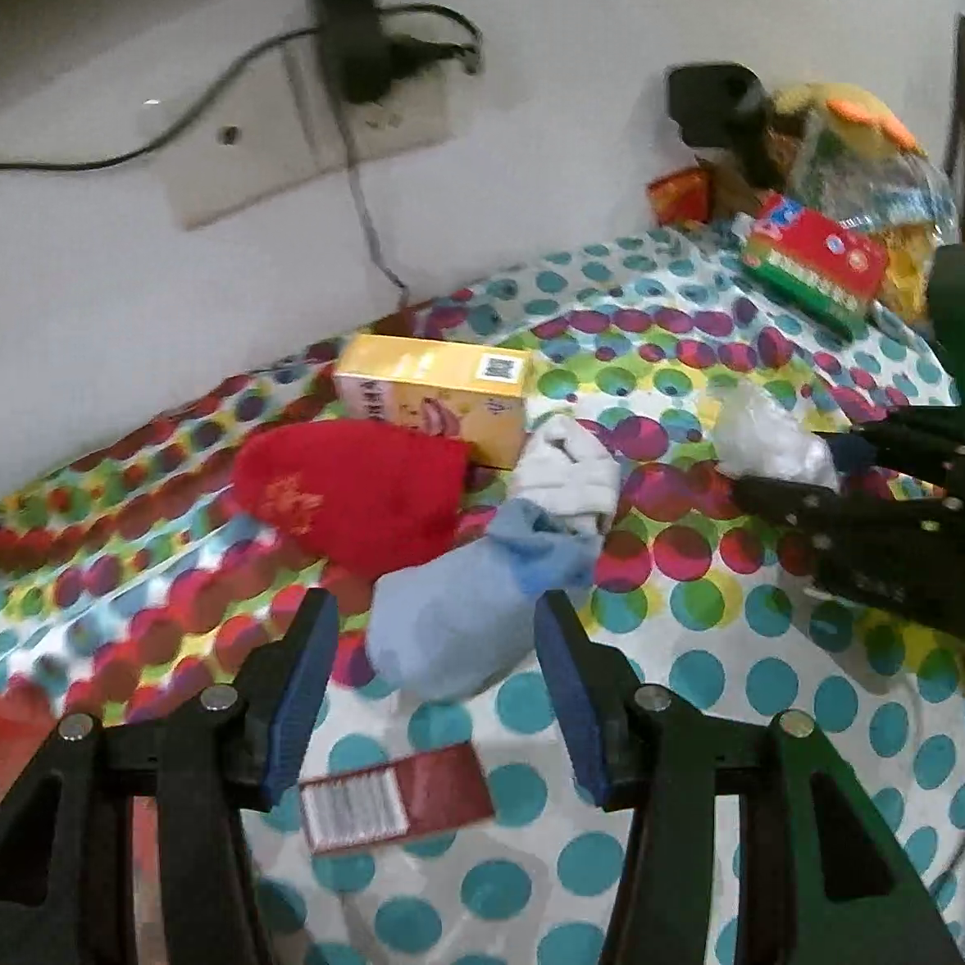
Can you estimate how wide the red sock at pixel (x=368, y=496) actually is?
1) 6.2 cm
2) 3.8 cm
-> 1
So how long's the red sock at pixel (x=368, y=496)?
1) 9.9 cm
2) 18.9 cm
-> 1
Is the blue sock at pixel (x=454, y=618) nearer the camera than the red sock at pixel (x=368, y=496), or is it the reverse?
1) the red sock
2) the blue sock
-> 2
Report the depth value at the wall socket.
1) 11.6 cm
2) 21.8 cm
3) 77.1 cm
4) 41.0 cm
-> 2
